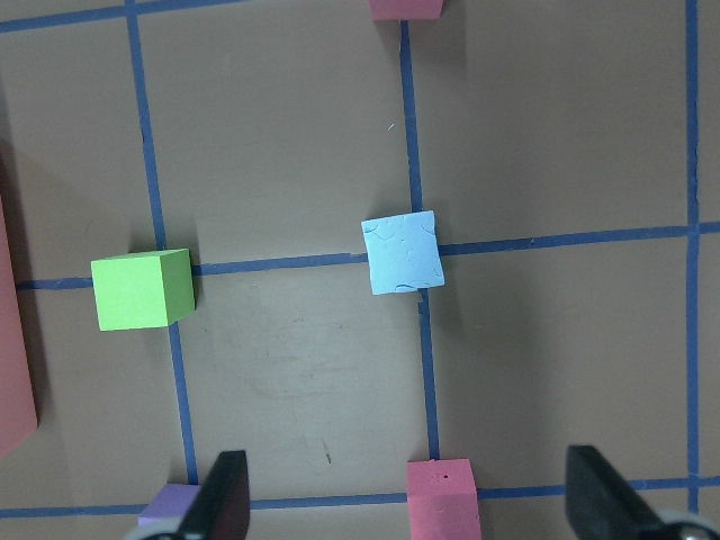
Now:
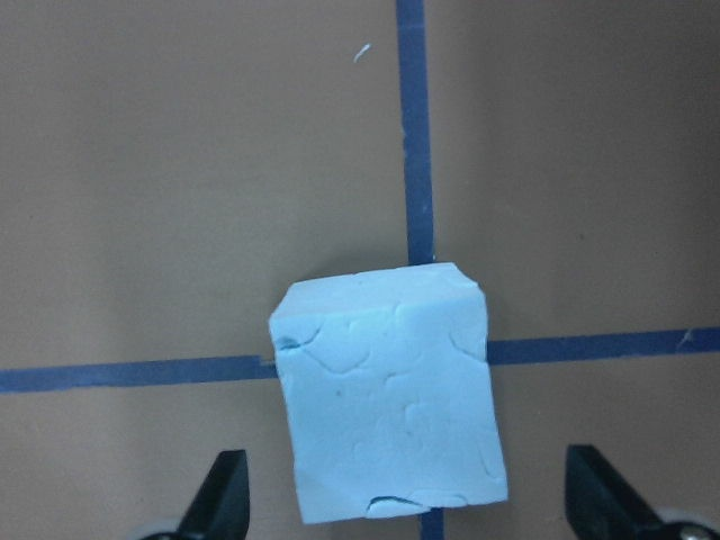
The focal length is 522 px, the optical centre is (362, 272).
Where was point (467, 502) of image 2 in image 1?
[430, 285]
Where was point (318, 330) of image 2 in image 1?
[377, 225]
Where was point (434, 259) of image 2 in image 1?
[422, 209]
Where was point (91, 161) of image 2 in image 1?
[283, 173]
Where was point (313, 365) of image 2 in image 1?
[376, 237]
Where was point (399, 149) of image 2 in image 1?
[407, 164]
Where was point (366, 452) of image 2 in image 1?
[394, 267]
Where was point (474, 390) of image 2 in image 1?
[431, 244]
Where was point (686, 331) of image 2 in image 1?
[532, 238]
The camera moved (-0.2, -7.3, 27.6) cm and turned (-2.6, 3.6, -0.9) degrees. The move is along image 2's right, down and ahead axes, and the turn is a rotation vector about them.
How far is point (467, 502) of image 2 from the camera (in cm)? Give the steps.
In image 1: (430, 285)
Lens distortion: small
Corrected for the turn = (430, 285) rotated by (2.6, -3.6, 0.9) degrees = (397, 262)
Shift in y = 262 − 502 = -240 px
Pixels from centre = 262 − 272 = -10 px
Depth = (focal length × move down − pixels from centre × move ahead) / shift = (522 × (-7.3) − (-10) × 27.6) / (-240) = (-3810.6 − (-276)) / (-240) = -3534.6 / (-240) = 14.7 cm
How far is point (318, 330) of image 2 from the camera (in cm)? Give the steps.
In image 1: (377, 225)
Lens distortion: small
Corrected for the turn = (377, 225) rotated by (2.6, -3.6, 0.9) degrees = (345, 201)
Shift in y = 201 − 330 = -129 px
Pixels from centre = 201 − 272 = -71 px
Depth = (focal length × move down − pixels from centre × move ahead) / shift = (522 × (-7.3) − (-71) × 27.6) / (-129) = (-3810.6 − (-1959.6)) / (-129) = -1851 / (-129) = 14.3 cm
